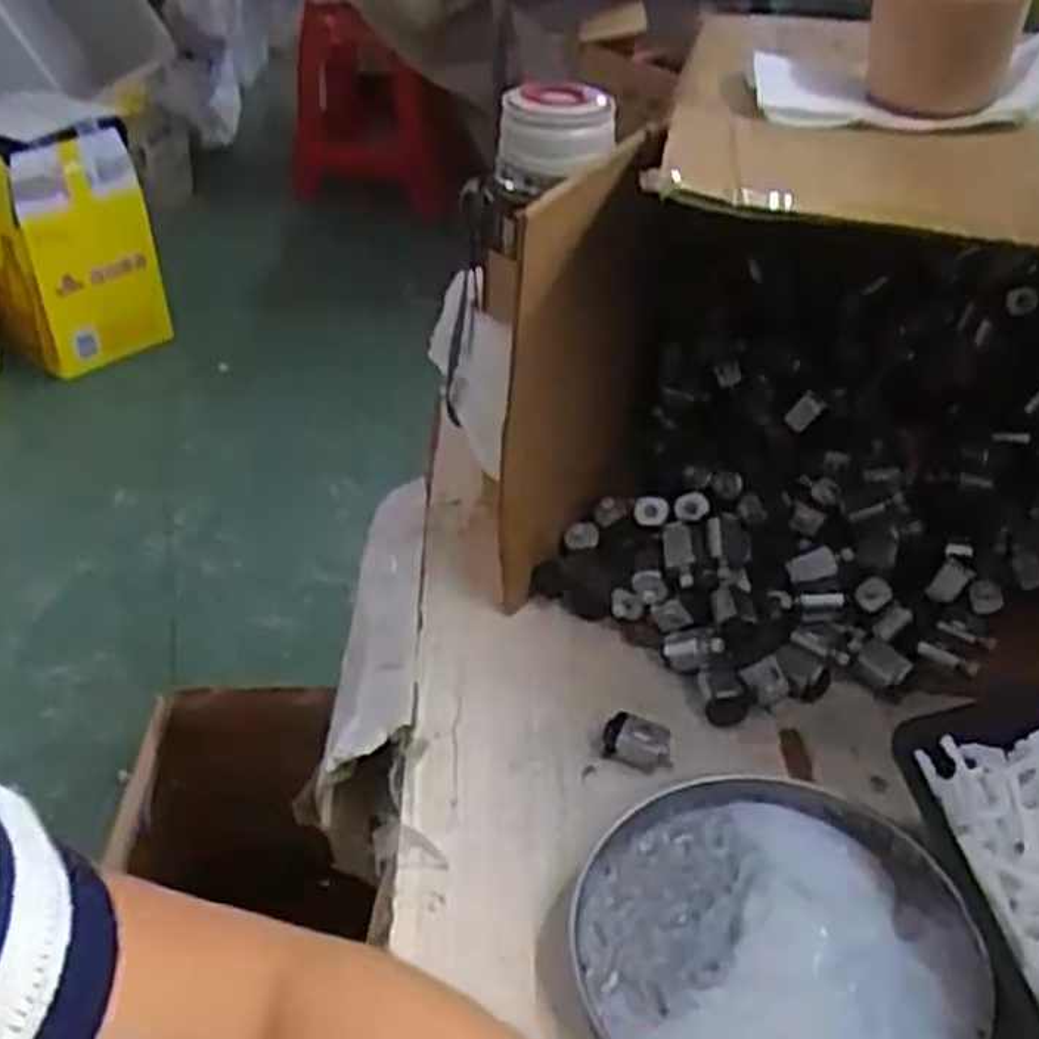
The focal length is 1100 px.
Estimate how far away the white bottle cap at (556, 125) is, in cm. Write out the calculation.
Opposite edges: (499, 130), (616, 130)
True size ≈ 5.3 cm
Size in the image = 616 - 499 = 117 px
Distance from the camera = focal length · true size / size in the image = 1100 · 5.3 / 117 = 49.8 cm
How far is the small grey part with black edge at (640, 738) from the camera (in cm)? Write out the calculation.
Opposite edges: (602, 729), (670, 754)
True size ≈ 3.2 cm
Size in the image = √((670 - 602)² + (754 - 729)²) = 72 px
Distance from the camera = focal length · true size / size in the image = 1100 · 3.2 / 72 = 48.9 cm
